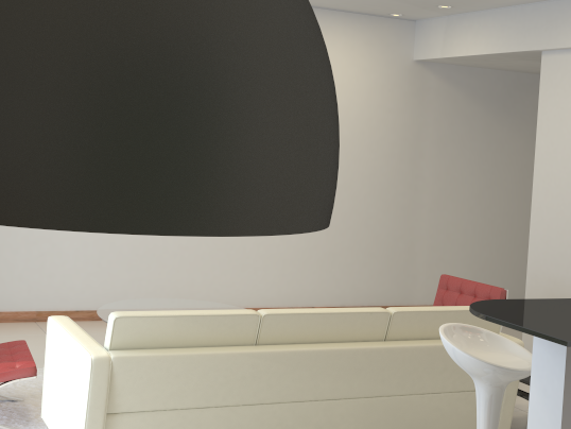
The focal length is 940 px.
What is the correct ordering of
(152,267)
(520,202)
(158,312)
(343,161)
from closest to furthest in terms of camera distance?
(158,312) < (152,267) < (343,161) < (520,202)

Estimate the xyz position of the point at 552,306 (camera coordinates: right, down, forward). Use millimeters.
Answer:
(1080, 368, 3874)

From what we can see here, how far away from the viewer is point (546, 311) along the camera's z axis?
3.73 meters

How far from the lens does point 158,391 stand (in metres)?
4.64

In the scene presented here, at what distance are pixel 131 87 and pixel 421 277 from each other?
9654 mm

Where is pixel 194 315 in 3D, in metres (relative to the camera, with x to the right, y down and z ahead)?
(-0.45, 0.50, 4.69)

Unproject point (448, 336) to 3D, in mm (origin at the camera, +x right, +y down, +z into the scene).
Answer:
(741, 549, 4356)

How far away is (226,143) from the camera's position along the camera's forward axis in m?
1.00

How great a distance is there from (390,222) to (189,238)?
230 centimetres

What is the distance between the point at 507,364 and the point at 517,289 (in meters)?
7.03

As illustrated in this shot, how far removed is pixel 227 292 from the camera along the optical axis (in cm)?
943

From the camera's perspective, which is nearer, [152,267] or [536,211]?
[536,211]

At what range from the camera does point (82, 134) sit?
95 cm

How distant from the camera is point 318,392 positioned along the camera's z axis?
199 inches

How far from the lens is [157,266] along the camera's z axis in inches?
357

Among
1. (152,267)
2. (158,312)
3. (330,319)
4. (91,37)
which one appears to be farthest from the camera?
(152,267)

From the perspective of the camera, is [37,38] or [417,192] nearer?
[37,38]

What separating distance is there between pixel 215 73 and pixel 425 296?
9.68m

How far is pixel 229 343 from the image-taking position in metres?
4.85

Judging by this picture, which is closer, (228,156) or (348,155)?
(228,156)

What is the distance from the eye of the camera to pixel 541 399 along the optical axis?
12.7 feet

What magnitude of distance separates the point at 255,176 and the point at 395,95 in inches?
362

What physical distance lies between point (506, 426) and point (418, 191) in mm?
4889
